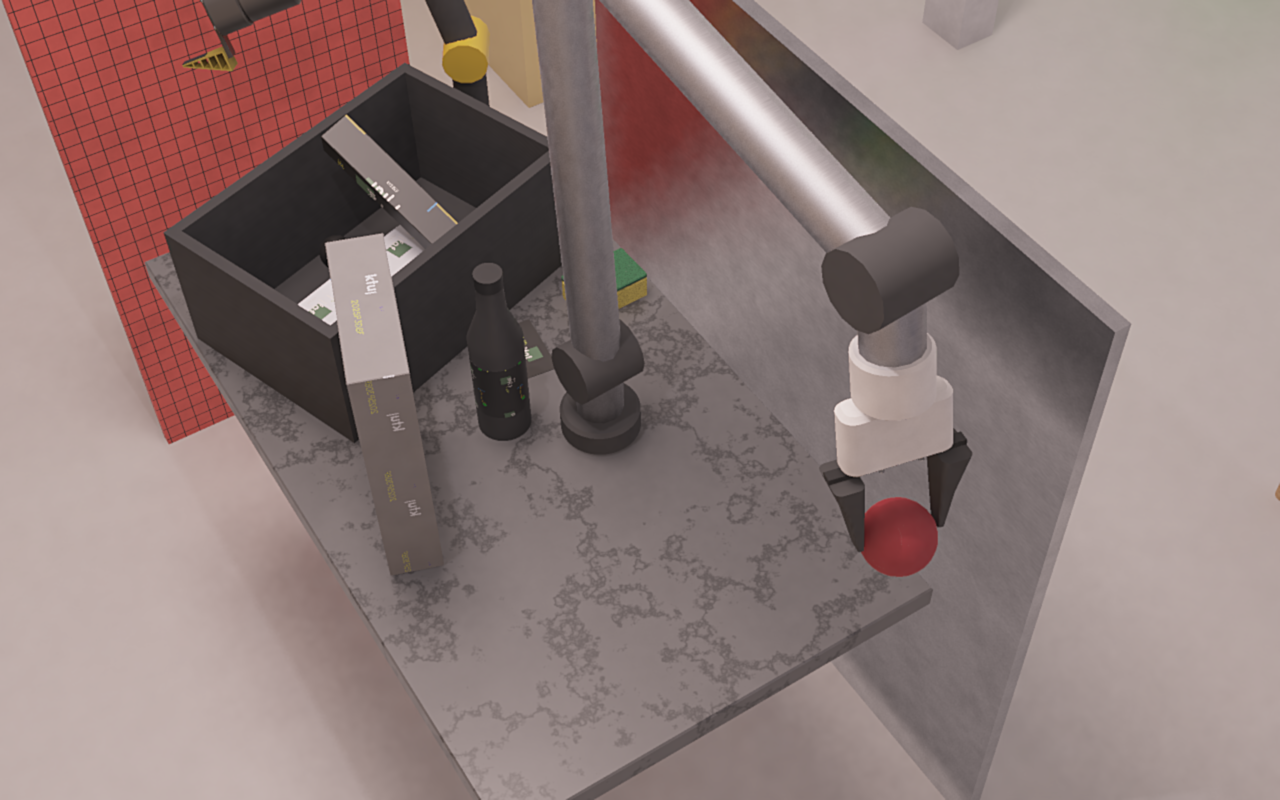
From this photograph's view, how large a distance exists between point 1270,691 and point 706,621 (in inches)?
44.39

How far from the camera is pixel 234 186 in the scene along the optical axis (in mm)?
1798

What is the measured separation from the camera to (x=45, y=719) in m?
2.320

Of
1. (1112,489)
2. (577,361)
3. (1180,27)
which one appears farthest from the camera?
(1180,27)

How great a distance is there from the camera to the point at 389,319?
1.478m

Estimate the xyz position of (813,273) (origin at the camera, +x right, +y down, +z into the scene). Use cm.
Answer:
(20.7, -15.1, 190.5)

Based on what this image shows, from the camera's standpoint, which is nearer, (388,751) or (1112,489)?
(388,751)

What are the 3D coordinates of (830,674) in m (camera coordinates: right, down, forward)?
(0.281, 0.404, 2.353)

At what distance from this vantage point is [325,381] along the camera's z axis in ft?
5.632

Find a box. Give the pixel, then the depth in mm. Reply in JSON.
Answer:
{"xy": [386, 182], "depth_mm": 1790}

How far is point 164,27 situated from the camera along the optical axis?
214.3 cm

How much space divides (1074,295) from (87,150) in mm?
1389

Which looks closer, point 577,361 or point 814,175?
point 814,175

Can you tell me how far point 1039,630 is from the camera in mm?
2398

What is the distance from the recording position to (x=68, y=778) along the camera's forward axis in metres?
2.258

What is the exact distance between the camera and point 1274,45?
332.4cm

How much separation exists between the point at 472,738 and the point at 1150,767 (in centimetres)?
115.1

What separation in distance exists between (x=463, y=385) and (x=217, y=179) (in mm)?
745
